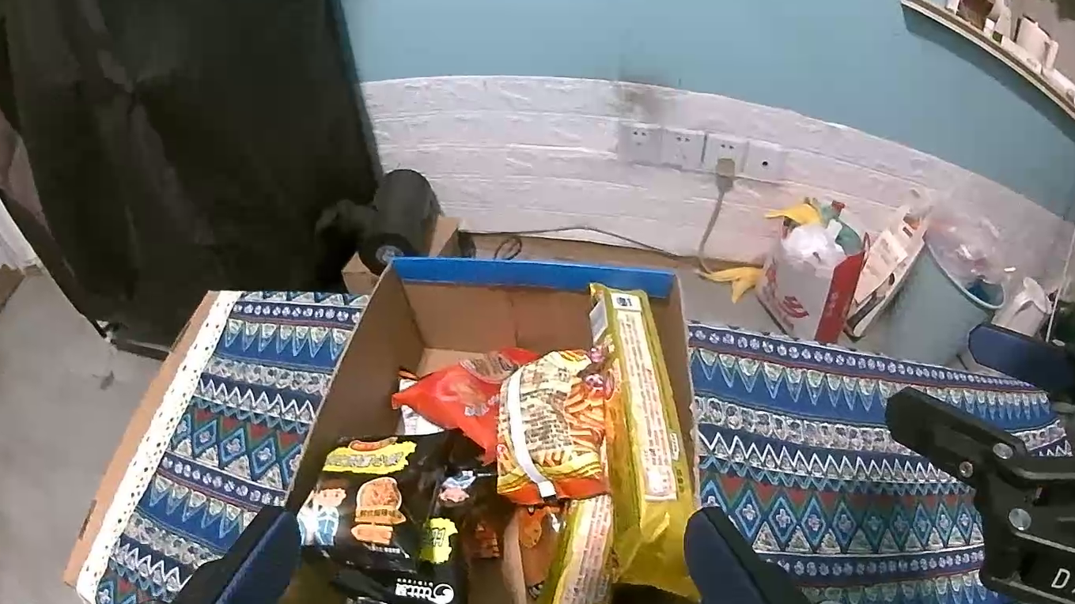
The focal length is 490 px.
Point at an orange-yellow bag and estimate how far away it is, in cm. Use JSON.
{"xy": [557, 432], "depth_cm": 24.6}
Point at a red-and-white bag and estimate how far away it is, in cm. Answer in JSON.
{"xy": [810, 290], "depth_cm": 71.0}
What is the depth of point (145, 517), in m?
0.358
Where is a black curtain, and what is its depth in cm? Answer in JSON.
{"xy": [177, 77], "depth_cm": 41.5}
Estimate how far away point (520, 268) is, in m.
0.355
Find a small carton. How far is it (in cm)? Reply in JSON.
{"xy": [444, 235], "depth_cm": 98.5}
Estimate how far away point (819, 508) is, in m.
0.323
